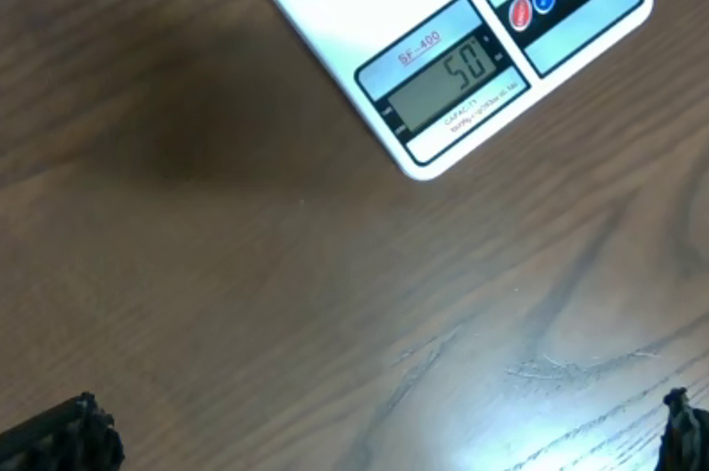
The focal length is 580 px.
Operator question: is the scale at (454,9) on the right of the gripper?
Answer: yes
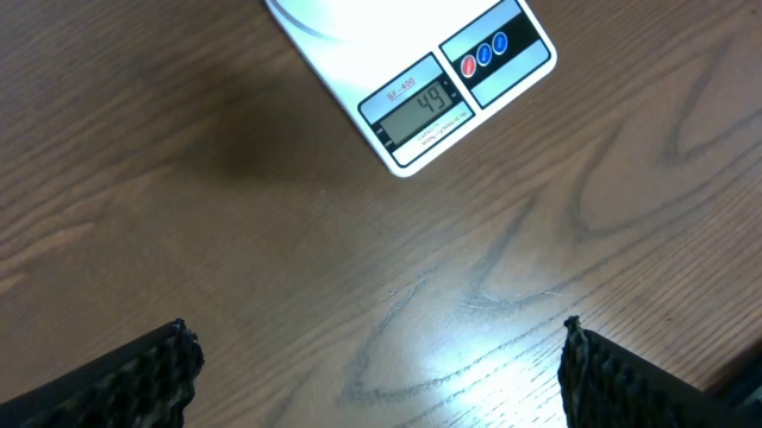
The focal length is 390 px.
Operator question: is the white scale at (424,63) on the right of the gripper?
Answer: yes
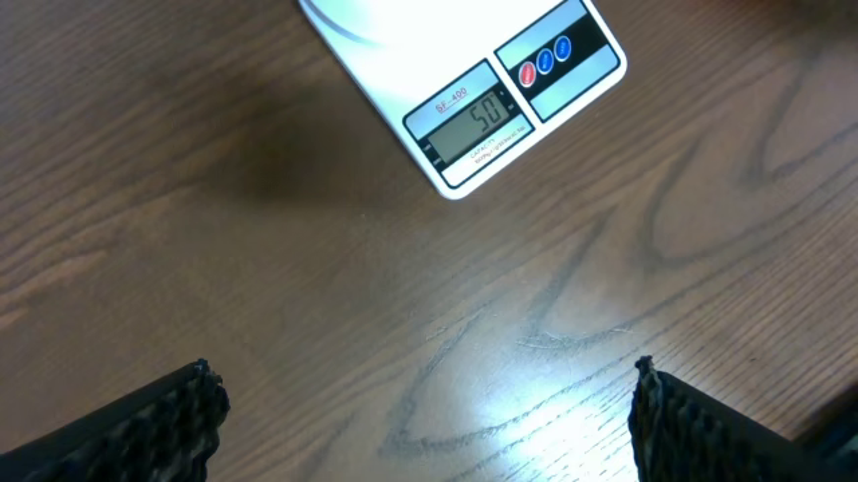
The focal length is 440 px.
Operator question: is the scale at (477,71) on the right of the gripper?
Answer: yes
